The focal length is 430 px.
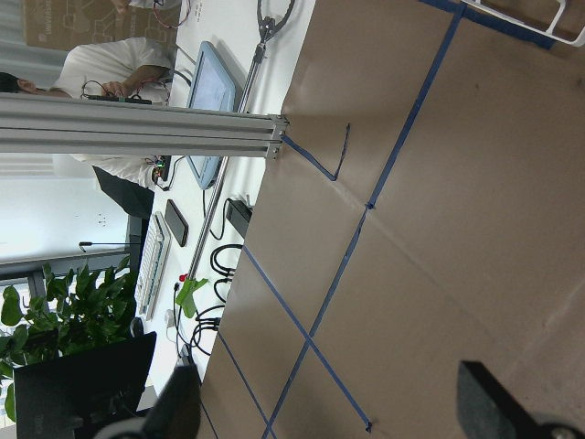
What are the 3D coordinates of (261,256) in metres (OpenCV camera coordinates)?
(-0.058, 0.066, 0.762)

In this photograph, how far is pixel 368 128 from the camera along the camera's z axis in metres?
0.53

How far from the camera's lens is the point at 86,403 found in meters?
1.10

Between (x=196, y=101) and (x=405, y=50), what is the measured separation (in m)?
0.68

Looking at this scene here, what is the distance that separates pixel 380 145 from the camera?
20.45 inches

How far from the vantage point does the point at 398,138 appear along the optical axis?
19.52 inches

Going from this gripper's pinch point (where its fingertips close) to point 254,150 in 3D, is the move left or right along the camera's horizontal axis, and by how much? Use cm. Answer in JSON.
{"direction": "left", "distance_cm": 7.3}

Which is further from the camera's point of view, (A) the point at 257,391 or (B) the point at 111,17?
(B) the point at 111,17

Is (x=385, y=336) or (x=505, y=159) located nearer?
(x=505, y=159)

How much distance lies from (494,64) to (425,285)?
9.39 inches

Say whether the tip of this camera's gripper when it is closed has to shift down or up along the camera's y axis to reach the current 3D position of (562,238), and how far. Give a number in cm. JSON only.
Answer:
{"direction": "up", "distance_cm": 4.2}

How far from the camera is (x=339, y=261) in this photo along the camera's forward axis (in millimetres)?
596

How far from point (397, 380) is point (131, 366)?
0.82m

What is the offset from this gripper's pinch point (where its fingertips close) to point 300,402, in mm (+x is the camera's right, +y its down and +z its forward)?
(-2, 244, 540)

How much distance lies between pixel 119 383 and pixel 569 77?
1.17m

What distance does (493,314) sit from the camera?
418 mm

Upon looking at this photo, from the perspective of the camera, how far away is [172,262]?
134.4 cm

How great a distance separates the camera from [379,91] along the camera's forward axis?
1.687 ft

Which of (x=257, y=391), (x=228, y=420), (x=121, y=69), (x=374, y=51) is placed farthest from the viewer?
(x=121, y=69)

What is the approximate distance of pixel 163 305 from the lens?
1.45m

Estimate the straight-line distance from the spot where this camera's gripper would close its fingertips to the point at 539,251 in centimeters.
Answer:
30.2

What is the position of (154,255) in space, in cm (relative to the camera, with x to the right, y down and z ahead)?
(-46.2, 11.9, 140.0)

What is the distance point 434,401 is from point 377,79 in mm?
383

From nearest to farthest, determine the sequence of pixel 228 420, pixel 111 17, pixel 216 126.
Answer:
pixel 216 126 → pixel 228 420 → pixel 111 17

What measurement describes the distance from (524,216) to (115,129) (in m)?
0.47

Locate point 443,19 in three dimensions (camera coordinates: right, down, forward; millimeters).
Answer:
(154, -206, 438)

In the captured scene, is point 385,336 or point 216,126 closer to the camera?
point 385,336
